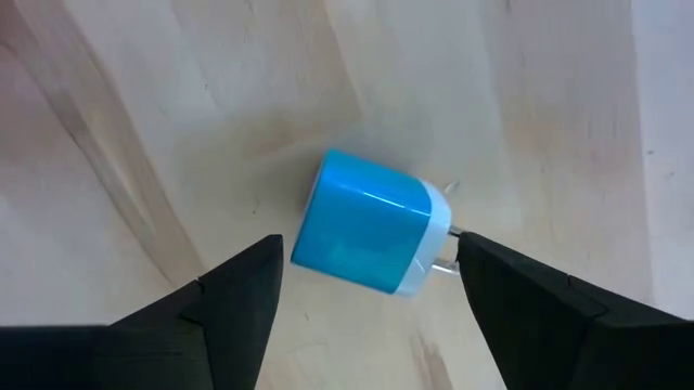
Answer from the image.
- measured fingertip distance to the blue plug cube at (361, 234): 0.013 m
